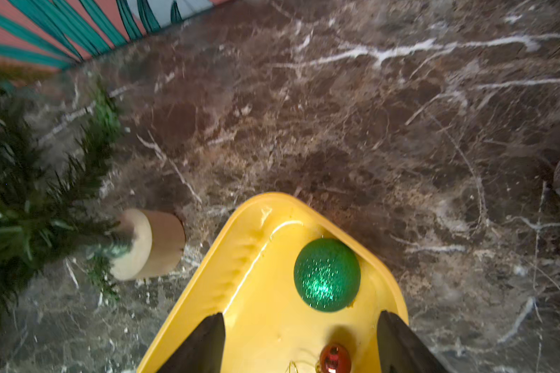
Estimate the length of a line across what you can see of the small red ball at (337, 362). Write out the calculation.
Physical size ≈ 2.7 cm
Opposite edges: (319, 362), (351, 362)
Size in the image = 351 − 319 = 32 px
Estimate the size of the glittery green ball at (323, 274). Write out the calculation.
Physical size ≈ 5.4 cm
Opposite edges: (294, 274), (360, 274)
Size in the image = 360 − 294 = 66 px
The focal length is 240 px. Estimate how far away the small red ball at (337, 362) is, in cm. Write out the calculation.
Depth = focal length × physical size ÷ size in the image = 240 × 2.7 ÷ 32 = 20.2 cm
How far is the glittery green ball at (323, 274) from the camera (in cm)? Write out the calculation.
Depth = focal length × physical size ÷ size in the image = 240 × 5.4 ÷ 66 = 19.6 cm
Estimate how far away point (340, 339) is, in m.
0.224
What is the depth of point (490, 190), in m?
0.210
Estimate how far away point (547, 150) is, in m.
0.201
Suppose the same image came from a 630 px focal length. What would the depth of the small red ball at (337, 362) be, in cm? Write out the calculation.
Depth = focal length × physical size ÷ size in the image = 630 × 2.7 ÷ 32 = 53.2 cm
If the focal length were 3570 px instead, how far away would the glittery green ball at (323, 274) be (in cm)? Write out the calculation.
Depth = focal length × physical size ÷ size in the image = 3570 × 5.4 ÷ 66 = 292.1 cm
